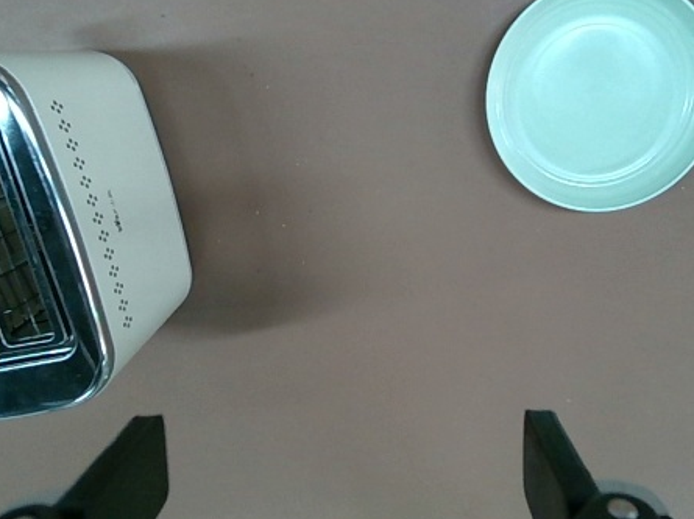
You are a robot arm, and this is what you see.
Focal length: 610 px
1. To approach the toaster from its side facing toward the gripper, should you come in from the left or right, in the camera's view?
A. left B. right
B. right
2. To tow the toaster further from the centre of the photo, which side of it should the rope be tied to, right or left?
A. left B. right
A. left
